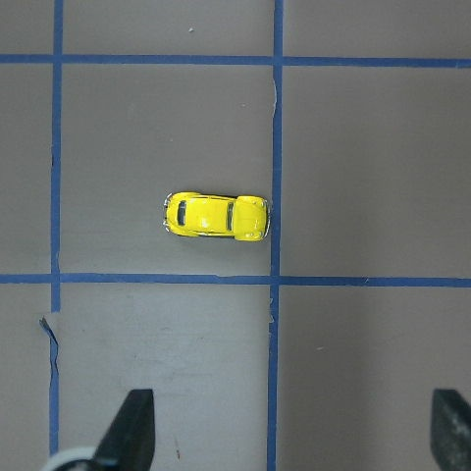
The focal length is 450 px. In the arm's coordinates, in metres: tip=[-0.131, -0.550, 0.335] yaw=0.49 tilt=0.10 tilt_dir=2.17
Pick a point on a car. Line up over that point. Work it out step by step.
Car: pixel (193, 215)
Spot straight below the gripper: (269, 286)
Gap right in the picture: about -0.078 m
Gap up in the picture: about 0.078 m
Picture right, in the arm's axes = (cos(yaw), sin(yaw)) = (cos(0.49), sin(0.49)) = (0.882, 0.471)
Picture up, in the arm's axes = (-sin(yaw), cos(yaw)) = (-0.471, 0.882)
Move = gap right * picture right + gap up * picture up = -0.078 * (0.882, 0.471) + 0.078 * (-0.471, 0.882) = (-0.106, 0.032) m
New position = tip + move = (-0.131, -0.550) + (-0.106, 0.032) = (-0.237, -0.518) m
Length of the move = sqrt((-0.106)^2 + 0.032^2) = 0.111 m
Lined up already (within 0.02 m)? 0.111 >= 0.02, so no
